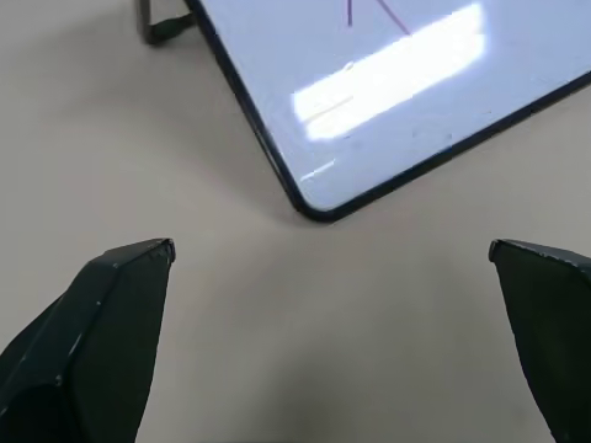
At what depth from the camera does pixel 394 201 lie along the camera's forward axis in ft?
0.59

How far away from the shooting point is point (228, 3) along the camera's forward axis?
16.3 cm

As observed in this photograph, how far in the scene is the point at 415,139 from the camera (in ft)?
0.56

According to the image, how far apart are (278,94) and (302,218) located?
4.4 cm

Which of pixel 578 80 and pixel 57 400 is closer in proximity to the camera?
pixel 57 400

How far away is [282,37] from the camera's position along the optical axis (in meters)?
0.17

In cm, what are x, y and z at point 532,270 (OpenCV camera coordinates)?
(4.3, 0.9, 8.8)

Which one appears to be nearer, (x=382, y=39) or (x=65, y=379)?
(x=65, y=379)

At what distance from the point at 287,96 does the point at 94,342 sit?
0.12 meters

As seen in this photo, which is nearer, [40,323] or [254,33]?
[40,323]

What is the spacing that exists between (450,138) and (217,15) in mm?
91

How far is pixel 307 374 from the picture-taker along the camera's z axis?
141 mm

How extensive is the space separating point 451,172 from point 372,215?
0.04 meters

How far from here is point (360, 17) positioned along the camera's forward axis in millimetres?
169

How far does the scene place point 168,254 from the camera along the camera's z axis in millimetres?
100

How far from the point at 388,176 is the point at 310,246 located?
0.119ft

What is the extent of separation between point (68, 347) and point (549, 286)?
75 millimetres

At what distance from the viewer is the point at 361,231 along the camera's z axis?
173 millimetres

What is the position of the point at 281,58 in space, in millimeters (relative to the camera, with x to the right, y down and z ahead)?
(-5, -56, 164)

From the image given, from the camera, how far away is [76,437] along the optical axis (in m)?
0.06

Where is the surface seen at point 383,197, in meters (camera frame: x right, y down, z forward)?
(0.033, -0.009, 0.181)
